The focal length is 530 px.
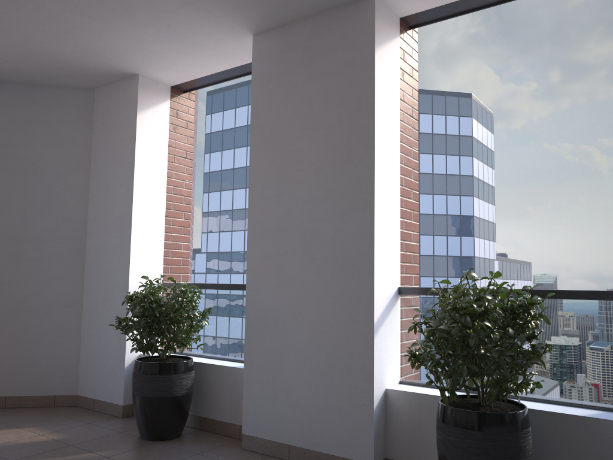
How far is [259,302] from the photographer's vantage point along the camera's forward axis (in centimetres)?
360

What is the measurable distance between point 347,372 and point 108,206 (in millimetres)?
2733

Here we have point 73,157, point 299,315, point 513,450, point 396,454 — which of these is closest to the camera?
point 513,450

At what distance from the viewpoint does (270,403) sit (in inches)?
136

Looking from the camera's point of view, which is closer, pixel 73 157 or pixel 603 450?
pixel 603 450

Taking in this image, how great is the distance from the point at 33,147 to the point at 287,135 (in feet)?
8.75

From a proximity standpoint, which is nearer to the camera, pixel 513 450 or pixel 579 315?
pixel 513 450

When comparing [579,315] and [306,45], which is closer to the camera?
[579,315]

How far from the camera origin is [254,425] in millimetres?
3531

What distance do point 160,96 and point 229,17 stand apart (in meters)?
1.46

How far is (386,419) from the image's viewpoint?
3151 millimetres

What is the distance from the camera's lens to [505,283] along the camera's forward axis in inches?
97.1

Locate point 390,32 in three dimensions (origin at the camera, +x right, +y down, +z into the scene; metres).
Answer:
(0.54, -1.28, 3.44)

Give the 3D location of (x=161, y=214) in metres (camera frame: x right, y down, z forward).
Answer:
(-1.29, -0.14, 4.74)

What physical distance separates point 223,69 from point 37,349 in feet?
9.65

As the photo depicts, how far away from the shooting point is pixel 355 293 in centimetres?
318

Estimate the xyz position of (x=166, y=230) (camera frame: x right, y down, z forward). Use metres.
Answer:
(-1.26, 0.00, 4.78)

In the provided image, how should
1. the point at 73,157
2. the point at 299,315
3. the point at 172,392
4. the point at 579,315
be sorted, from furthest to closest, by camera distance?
the point at 73,157 > the point at 172,392 > the point at 299,315 > the point at 579,315

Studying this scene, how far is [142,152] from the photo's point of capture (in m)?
4.60

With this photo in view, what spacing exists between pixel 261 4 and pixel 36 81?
101 inches

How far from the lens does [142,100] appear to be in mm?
4623

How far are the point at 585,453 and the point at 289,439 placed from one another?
1.68 meters

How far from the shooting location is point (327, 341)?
10.7ft
